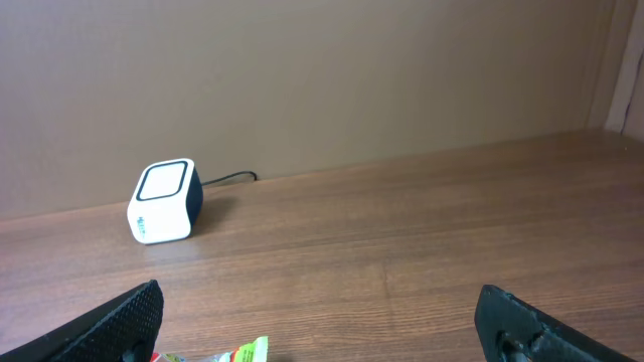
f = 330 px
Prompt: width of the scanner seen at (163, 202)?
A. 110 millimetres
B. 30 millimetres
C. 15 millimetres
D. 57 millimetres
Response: A.

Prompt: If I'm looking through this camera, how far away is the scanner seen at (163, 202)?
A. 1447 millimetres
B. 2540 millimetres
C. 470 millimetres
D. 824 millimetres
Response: C.

